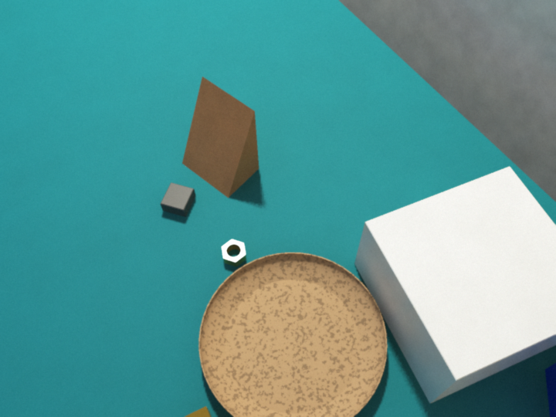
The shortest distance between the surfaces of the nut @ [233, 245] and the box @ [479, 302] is 12.5 centimeters.
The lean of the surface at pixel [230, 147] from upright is 28 deg.
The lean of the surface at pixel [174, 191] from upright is 90 deg.
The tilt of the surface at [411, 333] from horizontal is 90 deg.
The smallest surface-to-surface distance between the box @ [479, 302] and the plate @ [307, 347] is 0.6 centimeters.
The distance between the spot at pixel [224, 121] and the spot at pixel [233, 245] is 14.6 centimeters.
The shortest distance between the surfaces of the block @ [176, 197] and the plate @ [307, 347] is 10.4 centimeters.
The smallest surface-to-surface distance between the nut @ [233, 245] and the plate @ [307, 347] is 1.4 centimeters.
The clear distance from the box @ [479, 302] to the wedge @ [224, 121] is 17.3 centimeters.
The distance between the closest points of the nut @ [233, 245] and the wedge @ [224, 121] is 6.6 centimeters.
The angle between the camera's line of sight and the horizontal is 59 deg.
